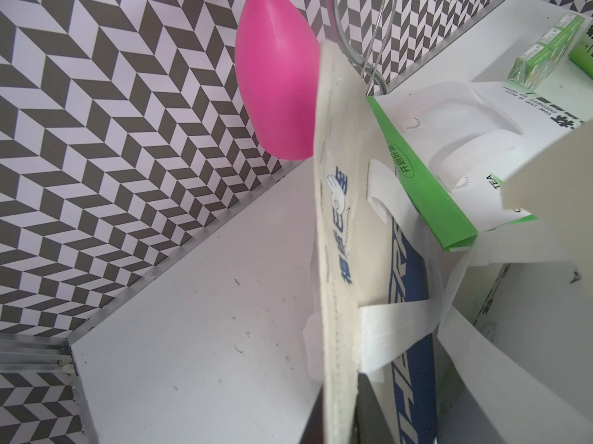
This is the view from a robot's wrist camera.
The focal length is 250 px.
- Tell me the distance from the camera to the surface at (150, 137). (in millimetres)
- 361 mm.
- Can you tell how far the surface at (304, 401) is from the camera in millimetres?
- 303 mm.
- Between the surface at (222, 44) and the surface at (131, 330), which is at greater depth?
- The surface at (131, 330).
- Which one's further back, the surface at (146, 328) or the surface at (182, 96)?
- The surface at (146, 328).
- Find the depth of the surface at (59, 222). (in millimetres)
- 370 mm.
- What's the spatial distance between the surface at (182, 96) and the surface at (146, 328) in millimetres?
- 325 mm.
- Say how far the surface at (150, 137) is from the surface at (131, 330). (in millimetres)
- 277 mm.
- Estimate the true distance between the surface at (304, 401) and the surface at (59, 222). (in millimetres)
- 376 mm.
